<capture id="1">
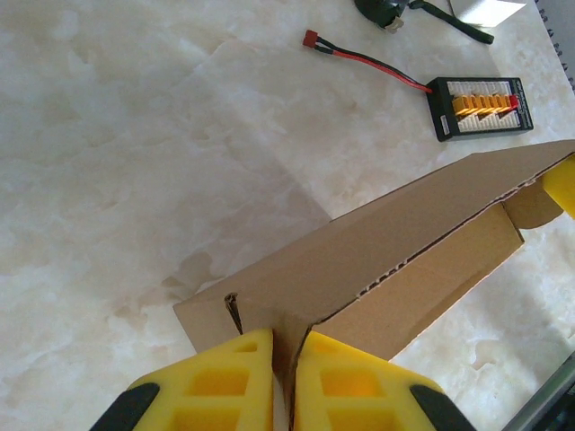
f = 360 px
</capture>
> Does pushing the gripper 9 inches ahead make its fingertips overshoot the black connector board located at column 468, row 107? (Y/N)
N
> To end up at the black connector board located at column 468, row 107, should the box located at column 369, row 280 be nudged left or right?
Right
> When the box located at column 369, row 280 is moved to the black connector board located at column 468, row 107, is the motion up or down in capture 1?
Up
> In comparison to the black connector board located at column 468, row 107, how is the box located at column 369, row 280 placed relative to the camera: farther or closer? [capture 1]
Closer
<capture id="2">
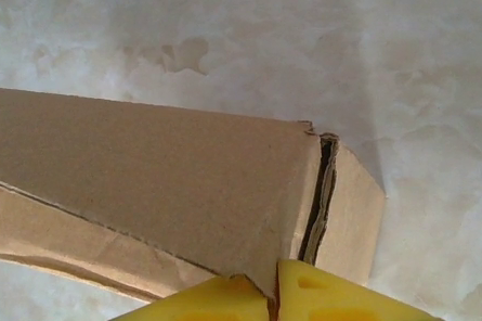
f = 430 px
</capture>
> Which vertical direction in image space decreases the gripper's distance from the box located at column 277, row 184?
Up
